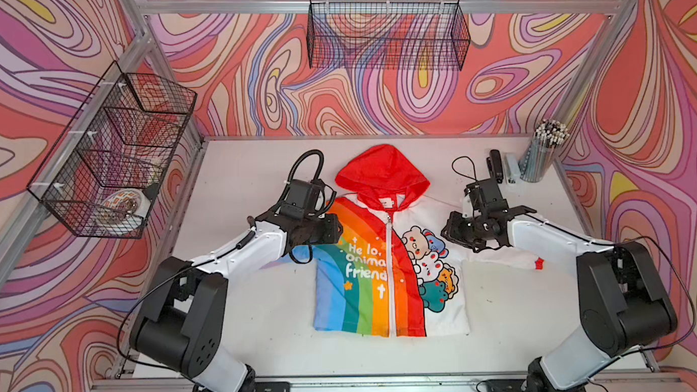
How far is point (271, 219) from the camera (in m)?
0.661
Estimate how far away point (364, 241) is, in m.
0.979
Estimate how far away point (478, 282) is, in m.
0.900
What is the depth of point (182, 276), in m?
0.490
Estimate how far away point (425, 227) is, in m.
1.001
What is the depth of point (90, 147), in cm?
73.2
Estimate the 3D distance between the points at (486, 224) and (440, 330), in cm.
28.7
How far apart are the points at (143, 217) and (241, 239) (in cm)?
21.5
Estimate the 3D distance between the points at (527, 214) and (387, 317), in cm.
39.5
